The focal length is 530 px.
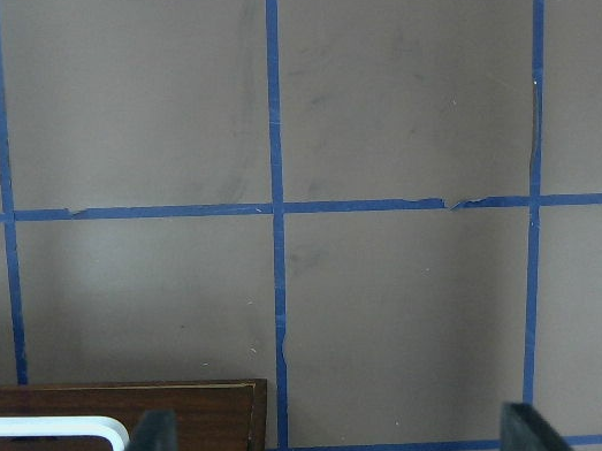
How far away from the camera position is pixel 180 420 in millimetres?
431

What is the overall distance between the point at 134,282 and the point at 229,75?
0.21 metres

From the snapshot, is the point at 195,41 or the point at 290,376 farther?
the point at 290,376

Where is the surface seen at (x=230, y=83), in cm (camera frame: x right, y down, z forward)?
(-6.3, -12.8, 47.7)

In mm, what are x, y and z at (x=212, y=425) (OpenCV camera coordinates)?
(-70, 158, 424)

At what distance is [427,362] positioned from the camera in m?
0.52

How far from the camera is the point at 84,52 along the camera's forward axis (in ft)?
1.54

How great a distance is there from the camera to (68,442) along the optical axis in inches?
16.55

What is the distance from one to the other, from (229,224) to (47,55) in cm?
22.0

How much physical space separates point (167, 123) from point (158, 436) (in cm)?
38.8

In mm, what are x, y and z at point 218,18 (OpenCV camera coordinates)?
(-73, -183, 469)

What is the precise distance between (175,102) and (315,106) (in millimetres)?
127

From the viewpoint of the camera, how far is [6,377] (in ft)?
1.66

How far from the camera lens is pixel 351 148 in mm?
488

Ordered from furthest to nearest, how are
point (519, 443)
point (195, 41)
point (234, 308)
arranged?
1. point (234, 308)
2. point (195, 41)
3. point (519, 443)

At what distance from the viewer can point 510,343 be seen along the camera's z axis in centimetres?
51.6

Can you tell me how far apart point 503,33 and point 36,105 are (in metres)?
0.42

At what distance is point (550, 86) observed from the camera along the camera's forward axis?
0.49 metres

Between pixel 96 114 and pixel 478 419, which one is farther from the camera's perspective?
pixel 478 419

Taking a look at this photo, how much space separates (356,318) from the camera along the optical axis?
508 mm

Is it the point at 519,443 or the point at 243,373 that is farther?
the point at 243,373

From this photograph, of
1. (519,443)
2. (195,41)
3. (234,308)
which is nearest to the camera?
(519,443)

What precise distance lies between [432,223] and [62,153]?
34.5 centimetres
